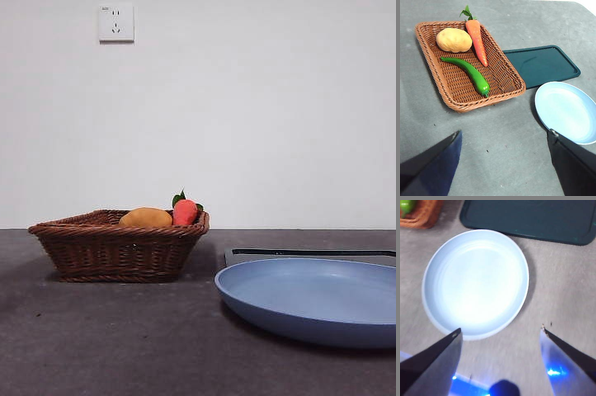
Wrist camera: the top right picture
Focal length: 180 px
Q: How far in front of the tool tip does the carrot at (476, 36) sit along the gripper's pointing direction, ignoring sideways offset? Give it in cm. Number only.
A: 43.5
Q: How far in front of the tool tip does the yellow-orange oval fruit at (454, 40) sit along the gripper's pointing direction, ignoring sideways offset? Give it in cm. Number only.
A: 39.5
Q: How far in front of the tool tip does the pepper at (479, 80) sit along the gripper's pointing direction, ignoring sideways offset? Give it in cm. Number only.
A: 32.2
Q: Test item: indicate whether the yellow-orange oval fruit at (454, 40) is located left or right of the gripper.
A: left
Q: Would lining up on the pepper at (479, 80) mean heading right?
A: no
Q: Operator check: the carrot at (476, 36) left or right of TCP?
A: left
